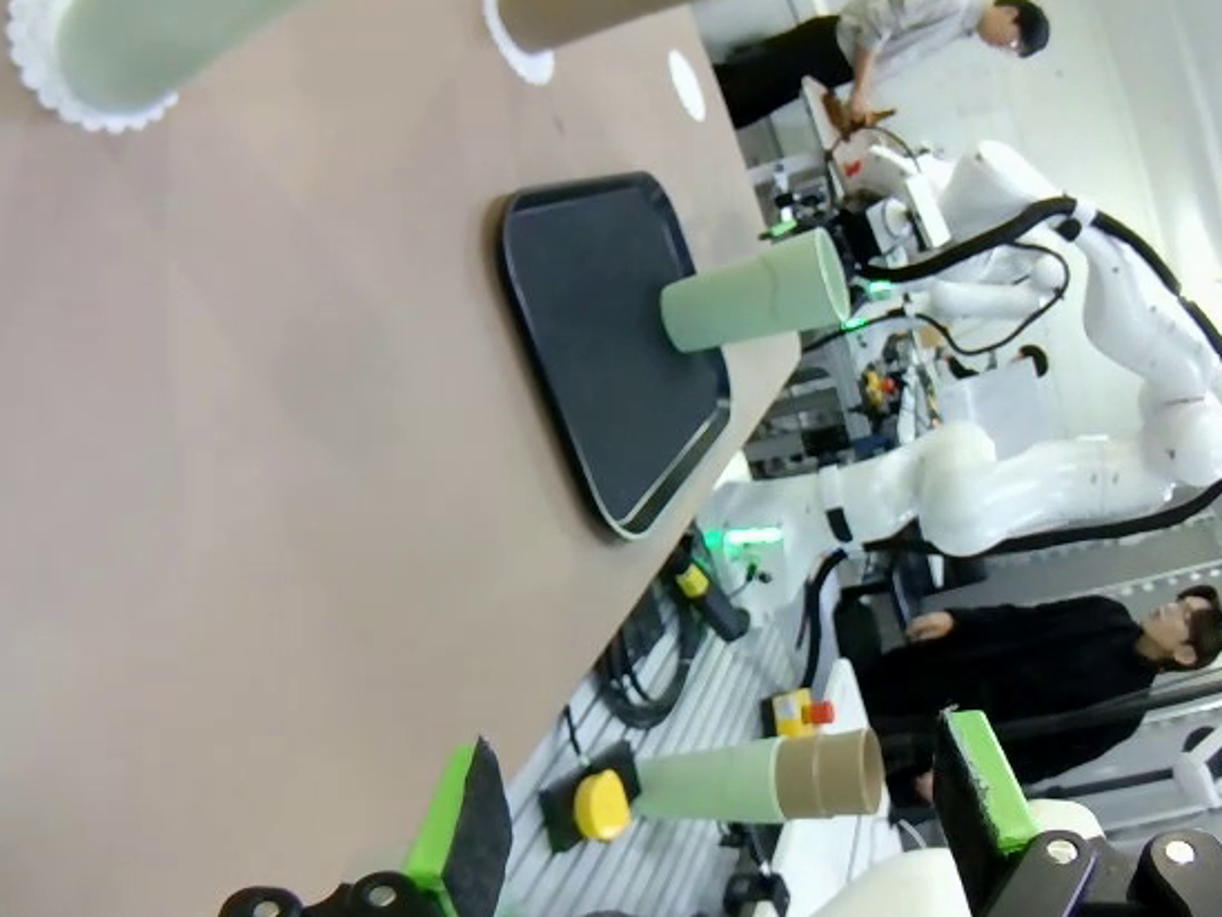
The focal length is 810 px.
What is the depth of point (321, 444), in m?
0.351
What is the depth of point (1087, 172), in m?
4.326
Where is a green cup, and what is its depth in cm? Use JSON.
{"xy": [789, 288], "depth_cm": 68.0}
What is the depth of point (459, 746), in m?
0.390
